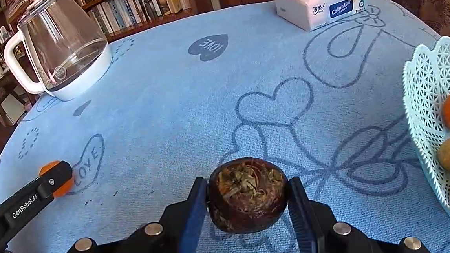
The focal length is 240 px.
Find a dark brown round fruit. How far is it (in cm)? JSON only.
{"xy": [247, 200], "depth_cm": 10.1}
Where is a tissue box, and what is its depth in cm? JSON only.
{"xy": [321, 3], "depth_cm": 29.2}
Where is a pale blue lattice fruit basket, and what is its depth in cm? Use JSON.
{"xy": [444, 70], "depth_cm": 16.6}
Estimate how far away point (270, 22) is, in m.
0.359
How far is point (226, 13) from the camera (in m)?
0.418
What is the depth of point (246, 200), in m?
0.101
